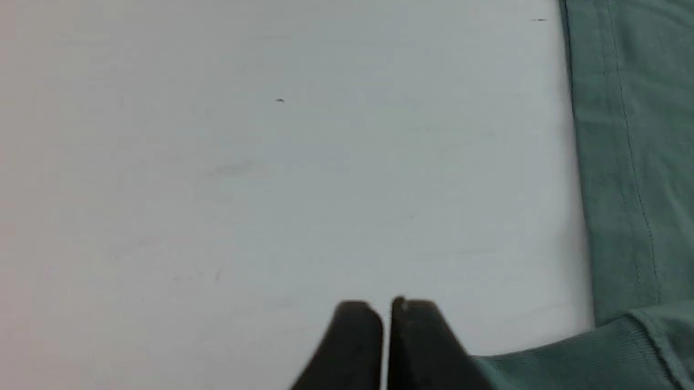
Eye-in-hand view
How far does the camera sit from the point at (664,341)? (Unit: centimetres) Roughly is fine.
26 cm.
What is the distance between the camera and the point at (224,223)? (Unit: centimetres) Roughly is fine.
31 cm.
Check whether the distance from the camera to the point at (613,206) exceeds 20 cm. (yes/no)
Yes.
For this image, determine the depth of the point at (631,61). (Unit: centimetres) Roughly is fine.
38 cm.
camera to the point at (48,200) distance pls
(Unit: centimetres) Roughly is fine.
32 cm.
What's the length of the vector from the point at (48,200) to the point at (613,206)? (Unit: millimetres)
215 mm.
